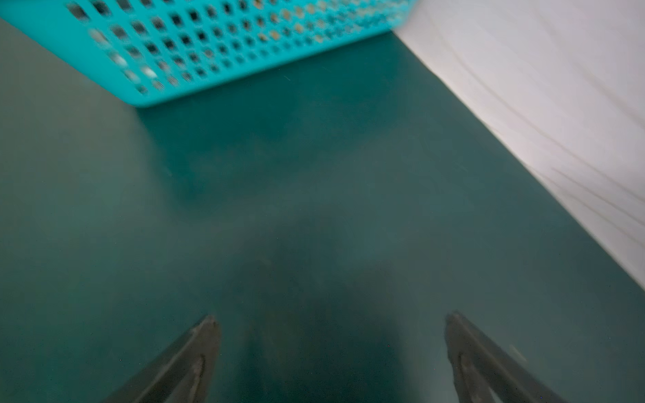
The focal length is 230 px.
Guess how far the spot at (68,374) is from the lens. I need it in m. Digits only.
0.117
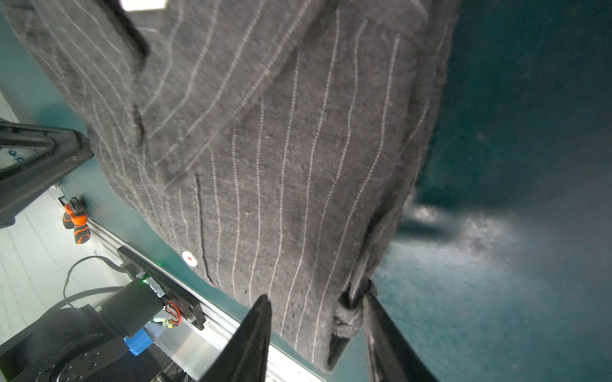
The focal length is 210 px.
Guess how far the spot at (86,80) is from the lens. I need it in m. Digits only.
0.133
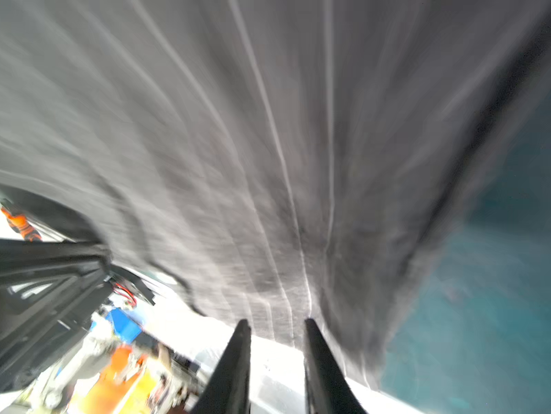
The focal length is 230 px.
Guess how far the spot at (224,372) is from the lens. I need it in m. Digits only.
0.072
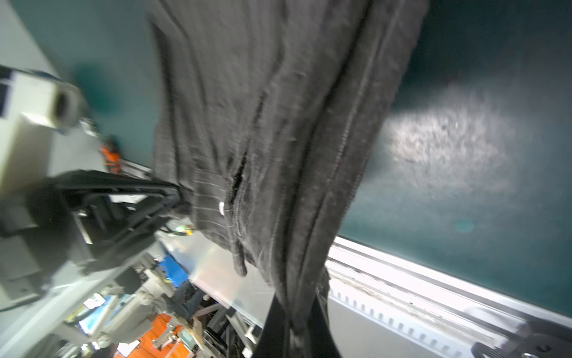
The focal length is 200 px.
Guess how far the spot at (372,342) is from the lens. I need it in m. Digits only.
0.298
